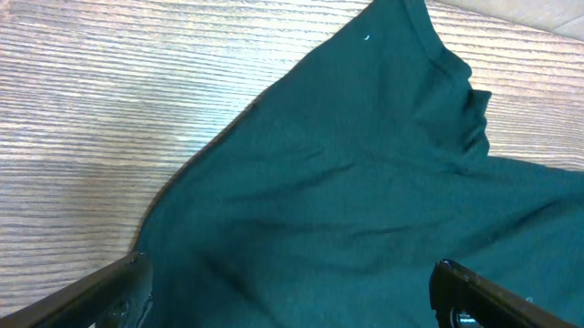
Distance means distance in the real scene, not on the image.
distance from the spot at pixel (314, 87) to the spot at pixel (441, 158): 12.7 centimeters.
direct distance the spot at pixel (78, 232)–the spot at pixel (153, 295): 5.9 centimeters.
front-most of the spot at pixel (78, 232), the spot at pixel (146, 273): The spot at pixel (146, 273).
